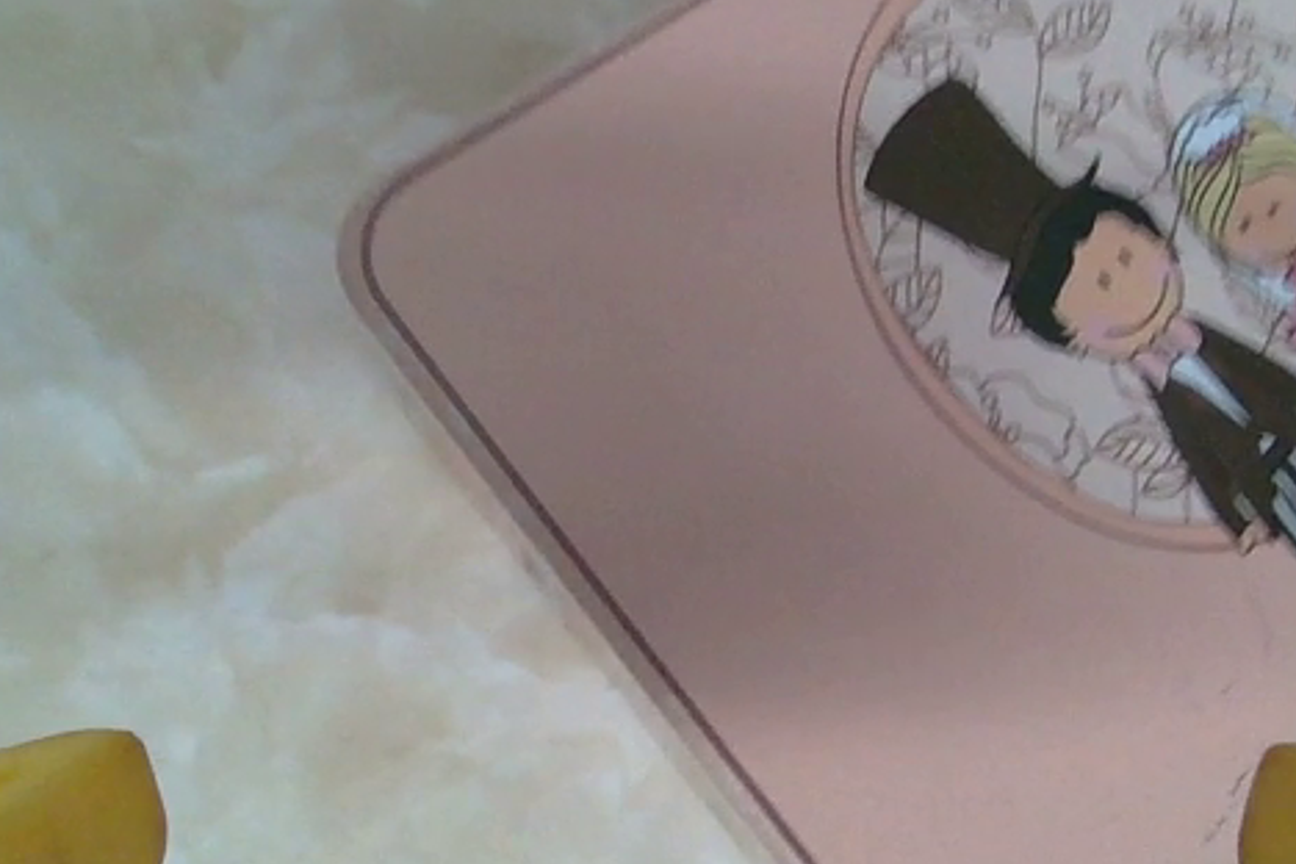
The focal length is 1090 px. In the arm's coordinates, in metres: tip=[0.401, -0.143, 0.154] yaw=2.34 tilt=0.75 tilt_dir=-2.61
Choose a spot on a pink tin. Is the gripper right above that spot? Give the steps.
Pink tin: pixel (657, 499)
Spot straight below the gripper: (555, 737)
Error right in the picture ≈ 0.006 m
Error up in the picture ≈ 0.035 m
Picture right, in the arm's axes = (cos(yaw), sin(yaw)) = (cos(2.34), sin(2.34)) = (-0.696, 0.718)
Picture up, in the arm's axes = (-sin(yaw), cos(yaw)) = (-0.718, -0.696)
Move = error right × picture right + error up × picture up = 0.006 × (-0.696, 0.718) + 0.035 × (-0.718, -0.696) = (-0.029, -0.020) m
Goal = tip + move = (0.401, -0.143) + (-0.029, -0.020) = (0.372, -0.163) m
Distance to move = √((-0.029)² + (-0.020)²) = 0.035 m
Lined up (within 0.02 m)? 0.035 ≥ 0.02, so no
